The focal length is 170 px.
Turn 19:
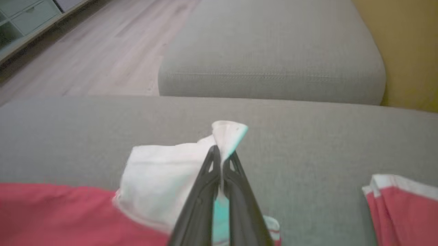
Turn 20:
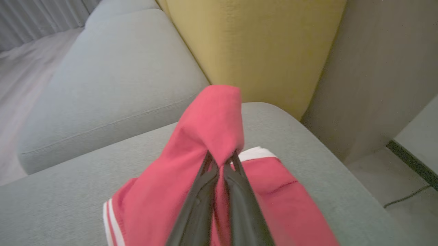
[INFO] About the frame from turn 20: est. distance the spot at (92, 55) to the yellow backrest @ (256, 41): 72.0 cm
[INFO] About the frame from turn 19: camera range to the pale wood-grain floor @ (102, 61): 123.1 cm
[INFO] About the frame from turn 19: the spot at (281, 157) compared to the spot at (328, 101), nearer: The spot at (281, 157)
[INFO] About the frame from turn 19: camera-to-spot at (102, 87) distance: 103.6 cm
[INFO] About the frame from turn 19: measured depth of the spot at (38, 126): 31.2 cm
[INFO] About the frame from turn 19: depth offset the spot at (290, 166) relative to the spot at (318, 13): -23.9 cm
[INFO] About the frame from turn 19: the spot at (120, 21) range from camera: 167.1 cm
